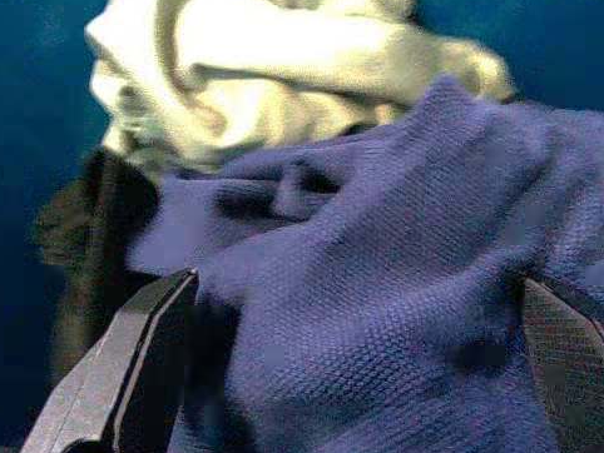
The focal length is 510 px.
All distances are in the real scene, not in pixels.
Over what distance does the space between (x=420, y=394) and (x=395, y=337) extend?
11mm

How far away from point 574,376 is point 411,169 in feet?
0.156

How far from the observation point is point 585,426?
3.20 inches

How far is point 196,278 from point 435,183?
0.053 metres

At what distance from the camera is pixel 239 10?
17.6 centimetres

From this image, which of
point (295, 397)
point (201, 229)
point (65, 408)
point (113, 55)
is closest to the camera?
point (65, 408)

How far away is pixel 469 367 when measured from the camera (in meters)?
0.097

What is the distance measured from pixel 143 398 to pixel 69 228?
0.325 feet

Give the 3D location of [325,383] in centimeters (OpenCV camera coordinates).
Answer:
(0.4, 2.7, 8.8)

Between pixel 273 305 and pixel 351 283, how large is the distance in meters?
0.016

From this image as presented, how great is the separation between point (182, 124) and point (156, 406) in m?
0.110

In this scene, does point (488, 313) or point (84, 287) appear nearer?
point (488, 313)

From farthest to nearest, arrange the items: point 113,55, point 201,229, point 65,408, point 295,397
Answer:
point 113,55, point 201,229, point 295,397, point 65,408

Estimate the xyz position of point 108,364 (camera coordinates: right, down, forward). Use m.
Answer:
(-0.029, 0.021, 0.076)

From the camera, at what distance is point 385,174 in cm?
10.4

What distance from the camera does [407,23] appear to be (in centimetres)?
20.4

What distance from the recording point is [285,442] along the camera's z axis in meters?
0.096

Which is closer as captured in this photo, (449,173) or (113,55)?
(449,173)

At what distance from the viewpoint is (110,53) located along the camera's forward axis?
0.578 ft

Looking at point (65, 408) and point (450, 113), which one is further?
point (450, 113)

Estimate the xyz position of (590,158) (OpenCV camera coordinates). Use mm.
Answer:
(66, -16, 113)

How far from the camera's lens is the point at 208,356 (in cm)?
10.3

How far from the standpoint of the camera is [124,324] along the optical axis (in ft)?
0.274
